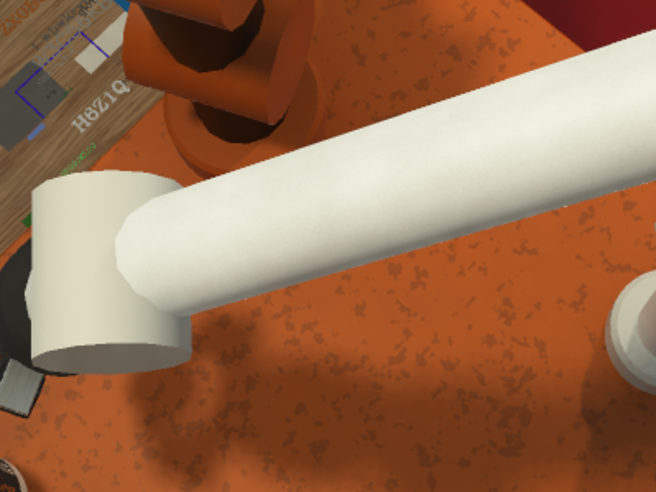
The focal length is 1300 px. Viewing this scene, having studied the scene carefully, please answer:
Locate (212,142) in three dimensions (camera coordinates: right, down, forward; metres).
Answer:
(-0.078, -0.071, 0.888)

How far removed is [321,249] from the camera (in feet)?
1.47

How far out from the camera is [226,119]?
0.84 m

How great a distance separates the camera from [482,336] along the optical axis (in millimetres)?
875

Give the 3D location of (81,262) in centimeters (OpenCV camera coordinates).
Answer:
(-9.0, 0.6, 47.9)

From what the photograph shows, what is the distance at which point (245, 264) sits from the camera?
1.509ft

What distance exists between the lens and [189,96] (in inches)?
30.95

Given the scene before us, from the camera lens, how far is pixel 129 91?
195.8 centimetres

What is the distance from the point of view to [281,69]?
2.539 ft

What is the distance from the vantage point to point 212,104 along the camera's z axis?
2.576 feet

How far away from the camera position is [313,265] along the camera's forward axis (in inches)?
17.94
